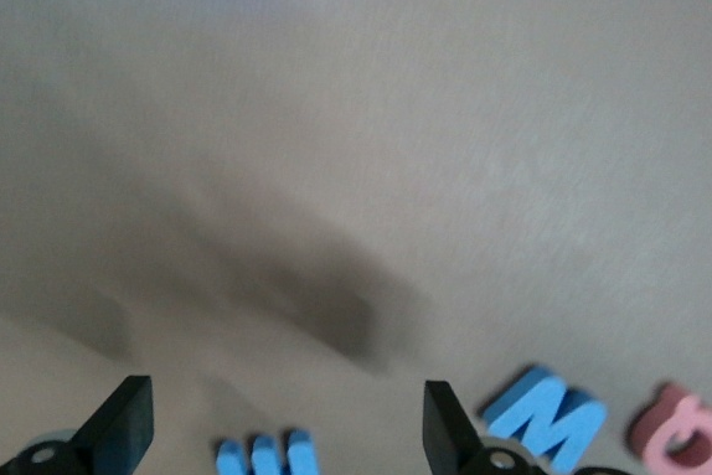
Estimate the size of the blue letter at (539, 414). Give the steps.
Physical span ≈ 3.7 cm
Opposite edges: (504, 393), (588, 444)
Span in the image = √((588 - 504)² + (444 - 393)²) = 98 px
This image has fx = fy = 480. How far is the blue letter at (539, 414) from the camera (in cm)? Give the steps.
Depth = focal length × physical span / span in the image = 480 × 3.7 / 98 = 18.1 cm
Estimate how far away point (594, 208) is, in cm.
16.1
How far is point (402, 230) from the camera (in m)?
0.16
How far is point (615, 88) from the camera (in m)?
0.15
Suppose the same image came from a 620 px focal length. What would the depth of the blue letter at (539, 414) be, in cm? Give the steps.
Depth = focal length × physical span / span in the image = 620 × 3.7 / 98 = 23.4 cm
